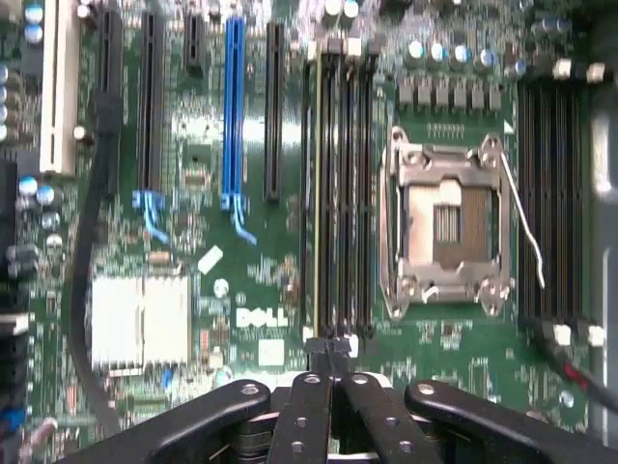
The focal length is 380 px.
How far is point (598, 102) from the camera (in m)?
0.220
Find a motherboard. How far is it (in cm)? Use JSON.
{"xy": [250, 279], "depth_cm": 19.6}
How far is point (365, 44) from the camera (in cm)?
20.6
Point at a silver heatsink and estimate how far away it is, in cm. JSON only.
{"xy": [140, 323], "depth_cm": 17.8}
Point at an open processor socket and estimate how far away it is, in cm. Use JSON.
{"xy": [445, 224], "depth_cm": 20.7}
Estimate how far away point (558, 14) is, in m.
0.223
